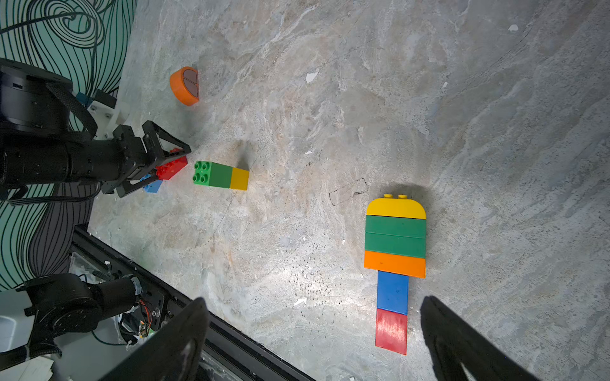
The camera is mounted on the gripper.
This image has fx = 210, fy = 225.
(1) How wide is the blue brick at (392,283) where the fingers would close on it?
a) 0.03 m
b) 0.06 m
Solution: a)
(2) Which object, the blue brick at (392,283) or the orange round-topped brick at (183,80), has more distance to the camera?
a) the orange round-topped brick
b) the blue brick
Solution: a)
